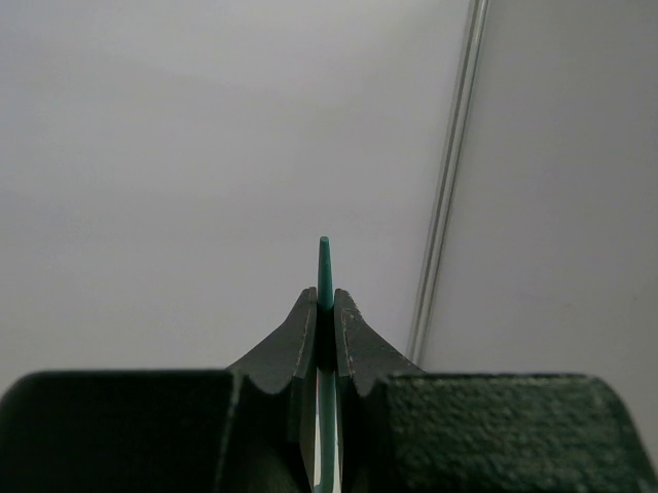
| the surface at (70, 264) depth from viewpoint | 17.7in |
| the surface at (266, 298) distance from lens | 25.1in |
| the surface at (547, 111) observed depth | 27.0in |
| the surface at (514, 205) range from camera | 29.3in |
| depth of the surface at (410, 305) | 35.1in |
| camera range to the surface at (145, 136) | 18.2in |
